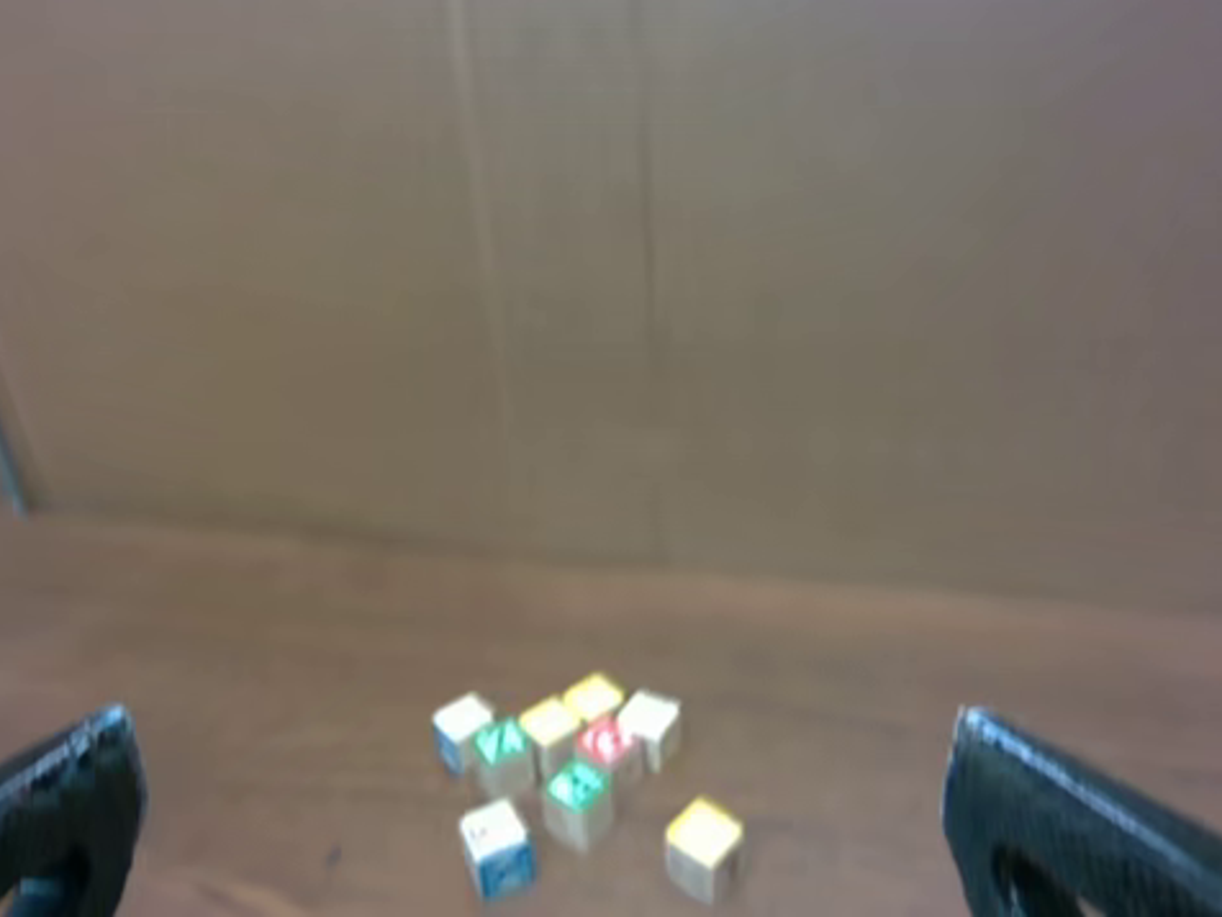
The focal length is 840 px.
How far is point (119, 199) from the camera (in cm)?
79.9
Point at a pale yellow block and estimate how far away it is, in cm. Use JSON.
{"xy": [594, 697], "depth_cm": 53.1}
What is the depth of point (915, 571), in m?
0.644
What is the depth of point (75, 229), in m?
0.839
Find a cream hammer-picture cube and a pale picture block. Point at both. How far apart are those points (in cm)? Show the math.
Cream hammer-picture cube: at (463, 715), depth ≈ 53.1 cm
Pale picture block: at (491, 825), depth ≈ 44.3 cm
Gap in the image plane ≈ 3.9 cm
Depth gap = 53.1 - 44.3 = 8.8 cm
Distance = √(gap in the image plane² + depth gap²) = √(3.9² + 8.8²) = 9.6 cm
